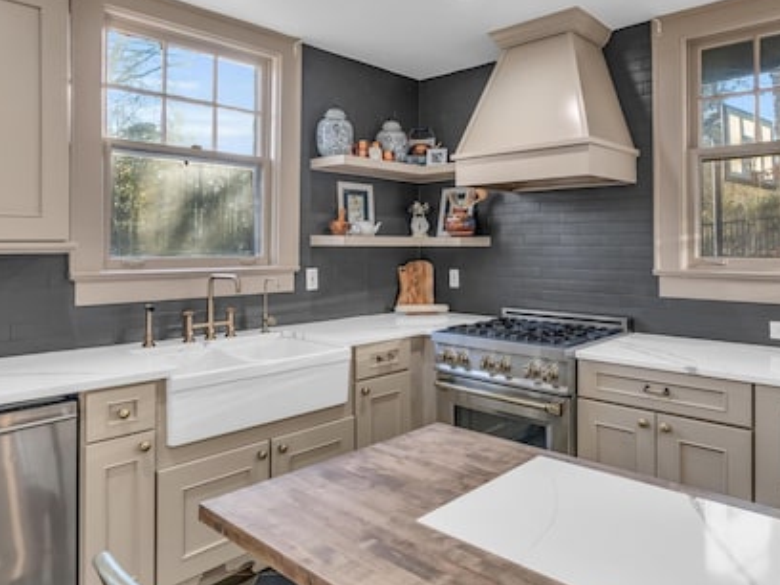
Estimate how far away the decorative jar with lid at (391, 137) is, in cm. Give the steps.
Edges: (394, 119), (395, 159)
True size ≈ 25.2 cm
Apparent size = √((395 - 394)² + (159 - 119)²) = 40 px
Focal length ≈ 610 px
Depth = focal length · true size / apparent size = 610 · 25.2 / 40 = 384.3 cm
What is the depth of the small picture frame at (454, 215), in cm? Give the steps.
Edges: (456, 187), (456, 236)
True size ≈ 32.8 cm
Apparent size = 236 - 187 = 49 px
Depth = focal length · true size / apparent size = 610 · 32.8 / 49 = 408.3 cm
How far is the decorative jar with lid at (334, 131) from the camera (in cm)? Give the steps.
Edges: (334, 107), (334, 156)
True size ≈ 28.2 cm
Apparent size = 156 - 107 = 49 px
Depth = focal length · true size / apparent size = 610 · 28.2 / 49 = 351.1 cm
